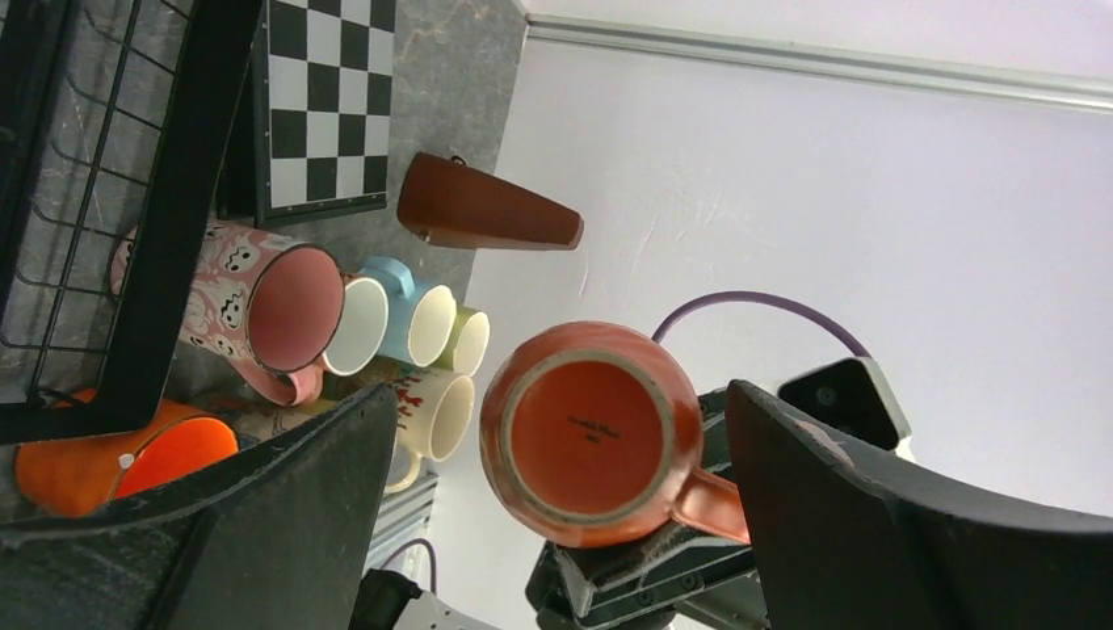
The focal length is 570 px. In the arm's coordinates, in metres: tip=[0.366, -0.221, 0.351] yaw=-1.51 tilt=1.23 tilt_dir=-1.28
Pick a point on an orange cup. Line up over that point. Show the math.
Orange cup: at (75, 473)
Spot straight below the gripper: left of the picture
Gap right in the picture ≈ -0.009 m (measured in the arm's xy plane; from this camera angle, the point appears right of the landing spot)
Gap up in the picture ≈ -0.159 m
Picture right, in the arm's axes = (cos(yaw), sin(yaw)) = (cos(-1.51), sin(-1.51)) = (0.061, -0.998)
Picture up, in the arm's axes = (-sin(yaw), cos(yaw)) = (0.998, 0.061)
Move = gap right × picture right + gap up × picture up = -0.009 × (0.061, -0.998) + (-0.159) × (0.998, 0.061) = (-0.159, -0.001) m
Goal = tip + move = (0.366, -0.221) + (-0.159, -0.001) = (0.207, -0.222) m
Length of the move = √((-0.159)² + (-0.001)²) = 0.159 m
Lined up already (within 0.02 m)? 0.159 ≥ 0.02, so no
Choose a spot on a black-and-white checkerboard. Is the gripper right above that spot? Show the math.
Black-and-white checkerboard: at (330, 36)
Spot straight below the gripper: left of the picture
Gap right in the picture ≈ 0.288 m
Gap up in the picture ≈ 0.011 m
Picture right, in the arm's axes = (cos(yaw), sin(yaw)) = (cos(-1.51), sin(-1.51)) = (0.061, -0.998)
Picture up, in the arm's axes = (-sin(yaw), cos(yaw)) = (0.998, 0.061)
Move = gap right × picture right + gap up × picture up = 0.288 × (0.061, -0.998) + 0.011 × (0.998, 0.061) = (0.029, -0.287) m
Goal = tip + move = (0.366, -0.221) + (0.029, -0.287) = (0.395, -0.508) m
Length of the move = √(0.029² + (-0.287)²) = 0.288 m
Lined up (within 0.02 m)? 0.288 ≥ 0.02, so no
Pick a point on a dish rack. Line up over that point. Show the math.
Dish rack: at (125, 66)
Spot straight below the gripper: left of the picture
Gap right in the picture ≈ 0.137 m
Gap up in the picture ≈ 0.023 m
Picture right, in the arm's axes = (cos(yaw), sin(yaw)) = (cos(-1.51), sin(-1.51)) = (0.061, -0.998)
Picture up, in the arm's axes = (-sin(yaw), cos(yaw)) = (0.998, 0.061)
Move = gap right × picture right + gap up × picture up = 0.137 × (0.061, -0.998) + 0.023 × (0.998, 0.061) = (0.031, -0.135) m
Goal = tip + move = (0.366, -0.221) + (0.031, -0.135) = (0.397, -0.356) m
Length of the move = √(0.031² + (-0.135)²) = 0.139 m
Lined up already (within 0.02 m)? 0.139 ≥ 0.02, so no
